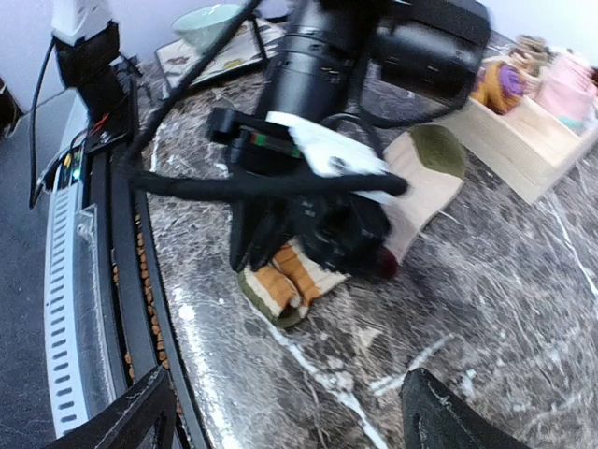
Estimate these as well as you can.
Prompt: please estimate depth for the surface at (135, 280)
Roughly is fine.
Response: Somewhere near 10 in.

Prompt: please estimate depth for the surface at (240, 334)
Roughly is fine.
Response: Somewhere near 8 in.

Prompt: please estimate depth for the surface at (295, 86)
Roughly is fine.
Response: Somewhere near 7 in.

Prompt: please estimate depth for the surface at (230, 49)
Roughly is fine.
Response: Somewhere near 18 in.

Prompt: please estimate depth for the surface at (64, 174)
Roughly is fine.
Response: Somewhere near 13 in.

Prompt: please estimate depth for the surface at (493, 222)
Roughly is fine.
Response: Somewhere near 10 in.

